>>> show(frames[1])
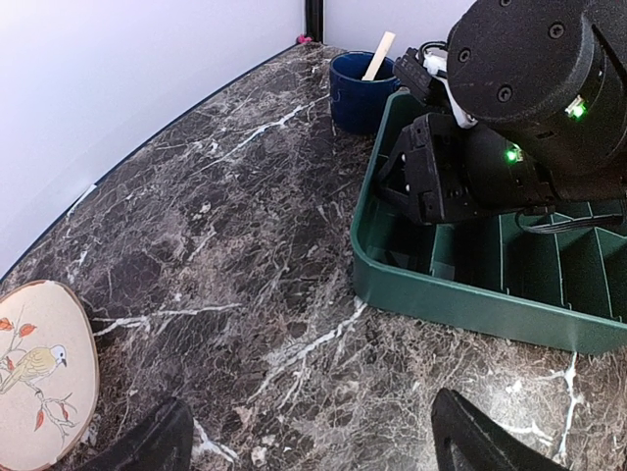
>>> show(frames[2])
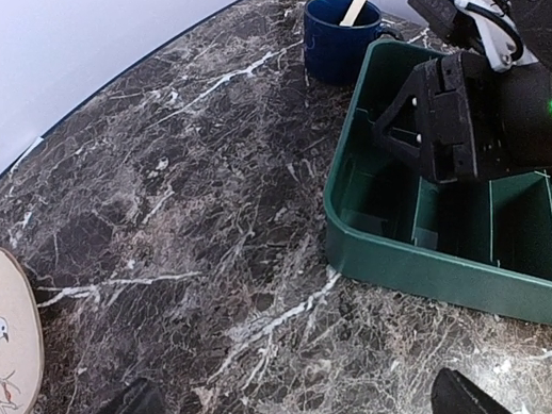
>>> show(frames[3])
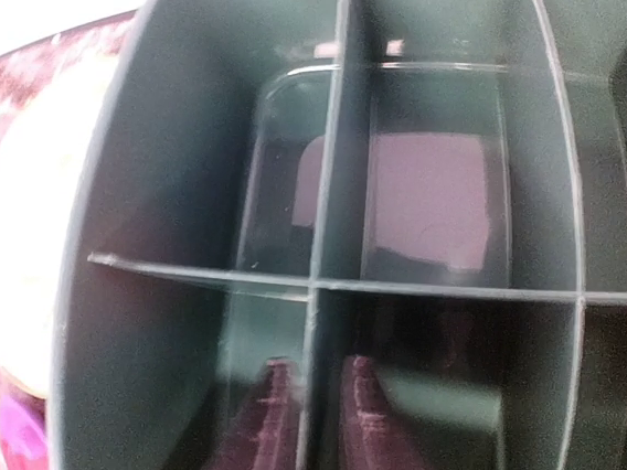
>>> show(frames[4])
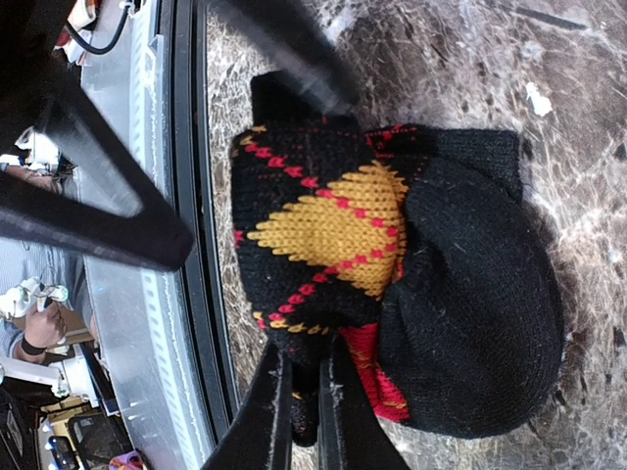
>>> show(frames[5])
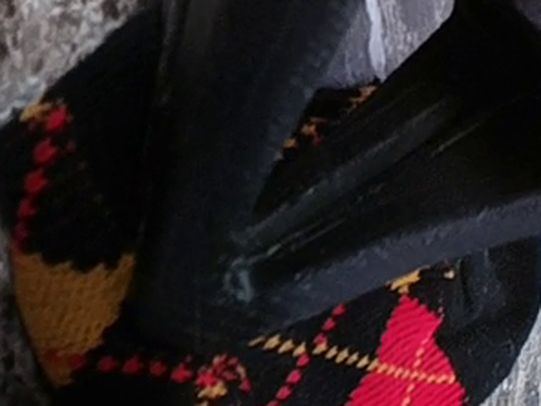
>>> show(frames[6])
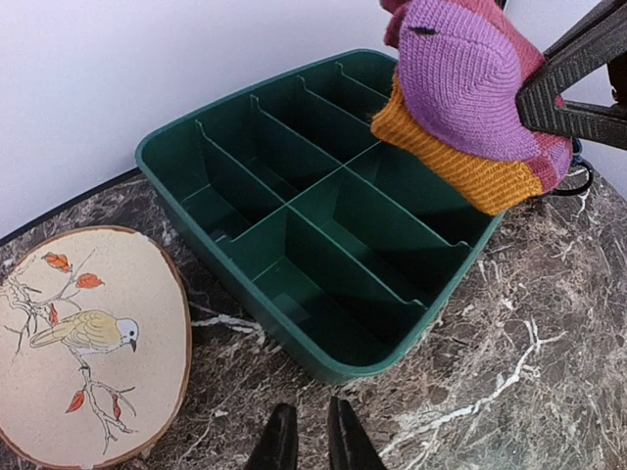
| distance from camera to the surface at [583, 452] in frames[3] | 10 centimetres |
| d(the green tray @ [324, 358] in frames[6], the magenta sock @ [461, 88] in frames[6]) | 13 centimetres |
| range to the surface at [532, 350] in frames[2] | 24 centimetres |
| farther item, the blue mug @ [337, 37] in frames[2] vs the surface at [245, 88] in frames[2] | the surface at [245, 88] in frames[2] |
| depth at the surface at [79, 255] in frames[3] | 8 centimetres |
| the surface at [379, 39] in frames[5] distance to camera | 14 centimetres |
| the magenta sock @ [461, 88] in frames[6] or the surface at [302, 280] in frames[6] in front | the magenta sock @ [461, 88] in frames[6] |
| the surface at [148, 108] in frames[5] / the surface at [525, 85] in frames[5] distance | 5 centimetres |
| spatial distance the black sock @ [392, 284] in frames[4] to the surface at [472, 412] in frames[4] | 4 centimetres |
